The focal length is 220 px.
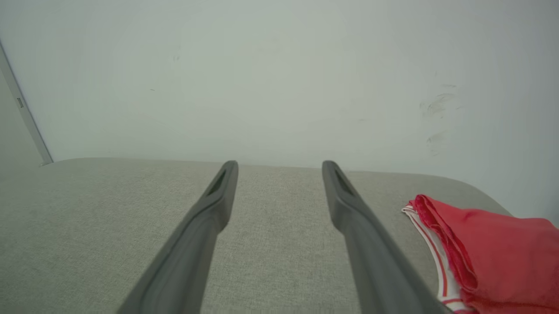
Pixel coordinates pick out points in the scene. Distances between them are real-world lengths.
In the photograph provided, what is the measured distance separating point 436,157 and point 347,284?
562mm

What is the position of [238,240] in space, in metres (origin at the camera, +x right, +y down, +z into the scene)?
(-0.052, 0.114, 0.284)

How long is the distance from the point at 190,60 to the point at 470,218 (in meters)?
0.729

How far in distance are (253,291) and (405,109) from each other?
1.910 ft

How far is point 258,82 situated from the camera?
620mm

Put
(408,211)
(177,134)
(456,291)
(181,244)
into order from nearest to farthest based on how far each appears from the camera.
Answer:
(181,244), (456,291), (408,211), (177,134)

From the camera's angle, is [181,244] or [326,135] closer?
[181,244]

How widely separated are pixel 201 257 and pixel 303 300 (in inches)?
7.61

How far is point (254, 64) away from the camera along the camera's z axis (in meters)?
0.603

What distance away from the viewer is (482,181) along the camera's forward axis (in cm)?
61.0

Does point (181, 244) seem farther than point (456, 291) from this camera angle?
No

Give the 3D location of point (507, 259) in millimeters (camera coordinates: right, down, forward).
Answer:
(248, 113, 214)

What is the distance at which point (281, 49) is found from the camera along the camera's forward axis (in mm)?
576

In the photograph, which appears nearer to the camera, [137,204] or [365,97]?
[137,204]

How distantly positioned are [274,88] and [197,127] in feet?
0.950

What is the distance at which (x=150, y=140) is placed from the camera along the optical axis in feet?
2.490

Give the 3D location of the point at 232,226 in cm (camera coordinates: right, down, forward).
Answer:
(-6.5, 10.3, 30.8)

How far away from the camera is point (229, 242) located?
28.1 cm

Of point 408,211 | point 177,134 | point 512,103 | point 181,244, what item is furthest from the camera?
point 177,134

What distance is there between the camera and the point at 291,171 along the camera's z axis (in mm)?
480

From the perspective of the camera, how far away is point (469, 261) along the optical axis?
0.206 m

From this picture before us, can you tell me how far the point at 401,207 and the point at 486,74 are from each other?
459 millimetres

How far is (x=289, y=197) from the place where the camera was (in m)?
0.371
